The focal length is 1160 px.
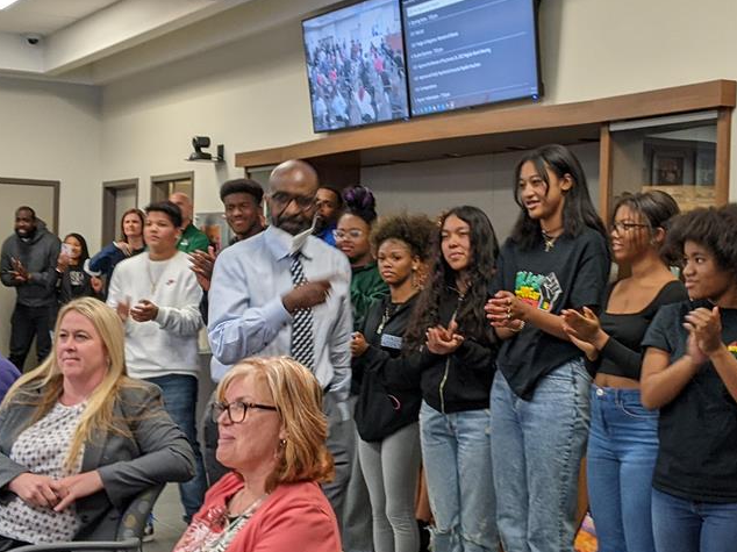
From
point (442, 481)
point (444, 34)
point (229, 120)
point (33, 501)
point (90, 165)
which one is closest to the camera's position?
point (33, 501)

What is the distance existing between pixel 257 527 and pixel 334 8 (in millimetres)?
5064

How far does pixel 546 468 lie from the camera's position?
3.51 metres

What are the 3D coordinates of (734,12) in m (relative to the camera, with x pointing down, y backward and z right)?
(-1.02, -4.37, 1.41)

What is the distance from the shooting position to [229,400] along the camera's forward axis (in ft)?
7.99

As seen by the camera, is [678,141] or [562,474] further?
[678,141]

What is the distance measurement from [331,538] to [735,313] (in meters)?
1.34

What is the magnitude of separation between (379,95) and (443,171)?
0.58m

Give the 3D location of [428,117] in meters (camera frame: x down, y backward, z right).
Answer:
(-0.84, -6.12, 0.32)

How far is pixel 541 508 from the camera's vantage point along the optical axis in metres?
3.53

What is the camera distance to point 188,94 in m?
9.24

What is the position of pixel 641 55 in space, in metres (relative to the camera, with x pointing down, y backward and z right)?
(-0.93, -4.82, 1.15)

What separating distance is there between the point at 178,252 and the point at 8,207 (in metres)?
6.00

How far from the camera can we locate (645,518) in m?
3.33

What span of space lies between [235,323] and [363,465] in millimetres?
1138

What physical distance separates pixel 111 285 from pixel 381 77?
6.29ft

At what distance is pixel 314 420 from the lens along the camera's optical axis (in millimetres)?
2452

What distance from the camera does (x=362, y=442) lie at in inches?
177

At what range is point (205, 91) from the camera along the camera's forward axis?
8.95 meters

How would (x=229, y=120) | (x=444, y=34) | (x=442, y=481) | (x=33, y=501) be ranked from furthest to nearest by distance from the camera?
(x=229, y=120) → (x=444, y=34) → (x=442, y=481) → (x=33, y=501)

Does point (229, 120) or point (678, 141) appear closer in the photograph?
point (678, 141)

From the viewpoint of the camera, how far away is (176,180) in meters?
9.44

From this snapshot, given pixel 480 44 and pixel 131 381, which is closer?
pixel 131 381
